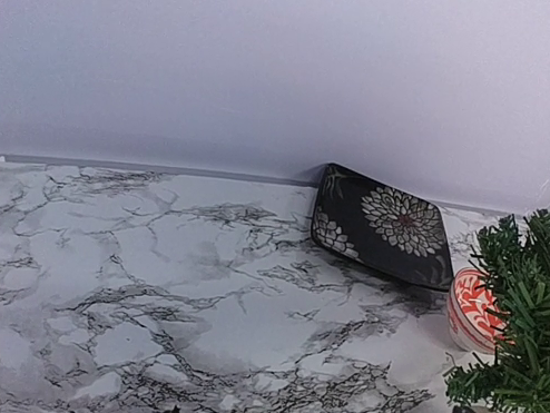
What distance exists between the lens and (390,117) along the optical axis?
520 millimetres

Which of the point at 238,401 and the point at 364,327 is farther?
the point at 364,327

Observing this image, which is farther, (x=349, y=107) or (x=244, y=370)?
(x=349, y=107)

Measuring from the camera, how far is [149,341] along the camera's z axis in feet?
0.957

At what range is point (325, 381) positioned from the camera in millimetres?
304

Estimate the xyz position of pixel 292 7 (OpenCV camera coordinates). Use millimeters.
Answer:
(15, -234, 400)

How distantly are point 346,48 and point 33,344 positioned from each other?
0.465 m

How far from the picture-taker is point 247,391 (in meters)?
0.280

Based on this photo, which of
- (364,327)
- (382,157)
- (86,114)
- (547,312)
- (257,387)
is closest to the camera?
(547,312)

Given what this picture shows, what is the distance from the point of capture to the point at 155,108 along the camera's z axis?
0.452 metres

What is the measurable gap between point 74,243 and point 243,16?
30.7 centimetres

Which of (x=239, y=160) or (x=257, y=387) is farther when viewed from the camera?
(x=239, y=160)

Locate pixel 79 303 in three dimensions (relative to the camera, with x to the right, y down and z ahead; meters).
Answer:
(-0.176, 0.082, 0.297)

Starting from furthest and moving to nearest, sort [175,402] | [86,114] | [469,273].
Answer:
[86,114] > [469,273] > [175,402]

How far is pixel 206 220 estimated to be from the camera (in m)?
0.425

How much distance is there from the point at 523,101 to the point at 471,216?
0.233 meters

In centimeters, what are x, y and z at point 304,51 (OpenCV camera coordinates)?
(3.3, -19.2, 44.0)

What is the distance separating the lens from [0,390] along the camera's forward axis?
214 mm

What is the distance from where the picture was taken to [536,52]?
1.547 feet

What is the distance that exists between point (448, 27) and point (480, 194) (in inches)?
14.27

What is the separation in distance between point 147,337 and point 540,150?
0.751m

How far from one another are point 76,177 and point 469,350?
51.2 cm

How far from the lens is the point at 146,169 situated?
470 millimetres
